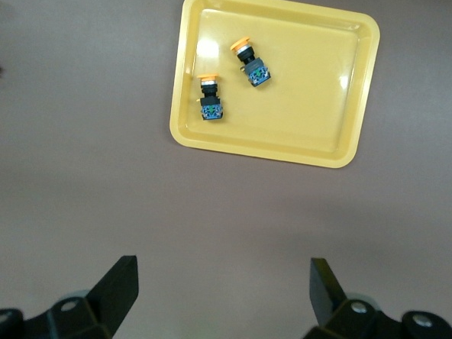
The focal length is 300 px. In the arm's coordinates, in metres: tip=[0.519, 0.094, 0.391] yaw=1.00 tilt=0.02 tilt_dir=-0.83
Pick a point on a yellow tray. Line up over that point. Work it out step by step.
Yellow tray: pixel (302, 117)
Where the gripper would land: (239, 160)
Error right in the picture ≈ 0.116 m
Error up in the picture ≈ 0.080 m
Picture right, in the arm's axes = (cos(yaw), sin(yaw)) = (cos(1.00), sin(1.00)) = (0.540, 0.841)
Picture up, in the arm's axes = (-sin(yaw), cos(yaw)) = (-0.841, 0.540)
Move = error right × picture right + error up × picture up = 0.116 × (0.540, 0.841) + 0.080 × (-0.841, 0.540) = (-0.005, 0.141) m
Target = tip + move = (0.519, 0.094) + (-0.005, 0.141) = (0.514, 0.235) m
Length of the move = √((-0.005)² + 0.141²) = 0.141 m
Lined up to begin with (within 0.02 m)? 0.141 ≥ 0.02, so no
